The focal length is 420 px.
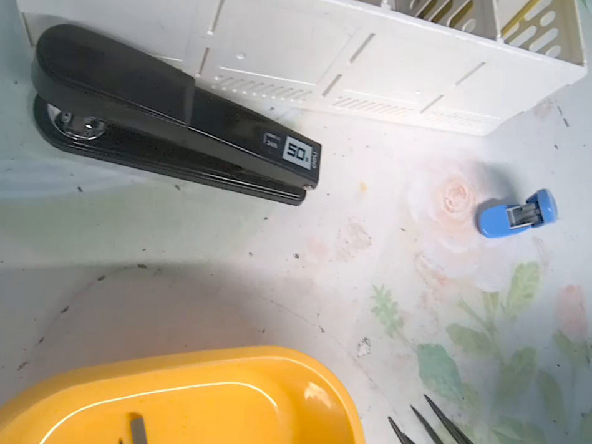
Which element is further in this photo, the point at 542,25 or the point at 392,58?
the point at 542,25

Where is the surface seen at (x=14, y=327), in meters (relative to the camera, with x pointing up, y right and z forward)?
(-0.049, -0.137, 0.206)

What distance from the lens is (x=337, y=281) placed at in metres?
0.279

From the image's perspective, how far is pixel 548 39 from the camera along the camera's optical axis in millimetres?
315

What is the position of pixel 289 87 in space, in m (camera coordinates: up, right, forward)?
(0.077, -0.004, 0.273)

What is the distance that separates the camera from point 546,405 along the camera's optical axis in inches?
12.94

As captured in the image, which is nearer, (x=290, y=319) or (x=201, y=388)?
(x=201, y=388)

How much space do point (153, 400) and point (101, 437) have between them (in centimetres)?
2.8

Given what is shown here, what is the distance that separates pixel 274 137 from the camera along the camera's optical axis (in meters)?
0.237

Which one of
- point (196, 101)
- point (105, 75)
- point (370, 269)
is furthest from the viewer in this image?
point (370, 269)

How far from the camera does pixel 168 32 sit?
22.0 cm

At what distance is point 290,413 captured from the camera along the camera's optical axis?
0.238 meters

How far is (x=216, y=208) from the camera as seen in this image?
258mm

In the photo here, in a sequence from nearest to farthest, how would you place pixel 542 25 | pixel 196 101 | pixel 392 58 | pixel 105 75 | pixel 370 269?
pixel 105 75 → pixel 196 101 → pixel 392 58 → pixel 370 269 → pixel 542 25

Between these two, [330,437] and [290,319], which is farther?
[290,319]

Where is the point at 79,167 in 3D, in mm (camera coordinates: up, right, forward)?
(26, -116, 235)

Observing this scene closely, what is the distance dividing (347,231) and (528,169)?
8.02 inches

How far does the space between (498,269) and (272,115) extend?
0.216 metres

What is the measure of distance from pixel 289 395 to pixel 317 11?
190mm

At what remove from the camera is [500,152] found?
1.210 ft

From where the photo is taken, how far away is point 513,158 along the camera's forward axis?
37.4 cm

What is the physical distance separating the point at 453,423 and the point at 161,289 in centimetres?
22.3

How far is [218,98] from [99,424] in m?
0.164
